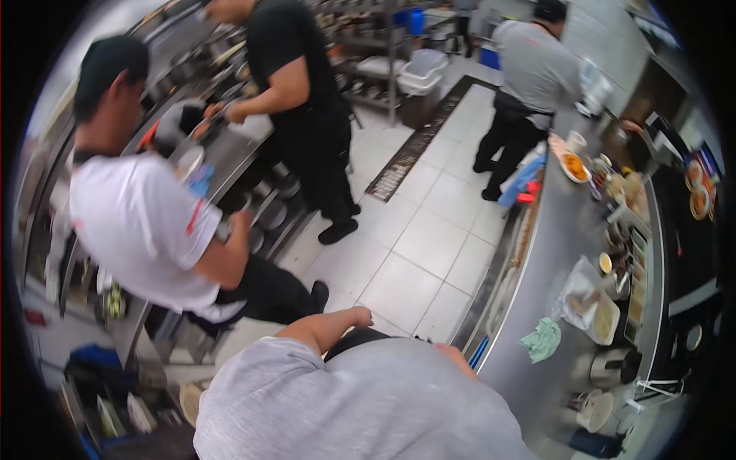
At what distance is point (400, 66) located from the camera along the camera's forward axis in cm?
147.5

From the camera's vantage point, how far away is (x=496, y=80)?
97.6 centimetres

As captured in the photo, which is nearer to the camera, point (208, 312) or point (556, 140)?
point (208, 312)

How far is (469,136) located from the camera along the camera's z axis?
70.95 inches

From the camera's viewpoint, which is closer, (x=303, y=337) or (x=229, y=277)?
(x=303, y=337)

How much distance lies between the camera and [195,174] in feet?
2.705

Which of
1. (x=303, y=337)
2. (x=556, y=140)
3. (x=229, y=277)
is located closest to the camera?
(x=303, y=337)

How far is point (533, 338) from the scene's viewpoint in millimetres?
486

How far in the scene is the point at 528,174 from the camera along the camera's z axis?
0.993 meters

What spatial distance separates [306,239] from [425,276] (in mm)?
858

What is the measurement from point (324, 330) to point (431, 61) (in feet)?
6.647

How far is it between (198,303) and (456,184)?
176.0cm

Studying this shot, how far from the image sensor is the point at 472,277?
141.2cm

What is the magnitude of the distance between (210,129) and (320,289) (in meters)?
1.216

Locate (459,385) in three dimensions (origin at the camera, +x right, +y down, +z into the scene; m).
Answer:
(0.097, 0.166, 0.208)

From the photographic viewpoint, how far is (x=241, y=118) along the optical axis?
70.8 centimetres

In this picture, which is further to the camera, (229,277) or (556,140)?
(556,140)

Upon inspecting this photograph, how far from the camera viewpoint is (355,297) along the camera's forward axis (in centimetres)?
144.5

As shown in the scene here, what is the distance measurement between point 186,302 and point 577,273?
1.097 metres

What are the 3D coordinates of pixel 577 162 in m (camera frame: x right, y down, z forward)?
(0.858, -0.304, 0.655)

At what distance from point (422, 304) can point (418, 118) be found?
151.9cm

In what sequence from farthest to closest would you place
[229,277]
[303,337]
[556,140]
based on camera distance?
[556,140]
[229,277]
[303,337]

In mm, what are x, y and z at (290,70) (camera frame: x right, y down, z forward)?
(-230, -470, 518)
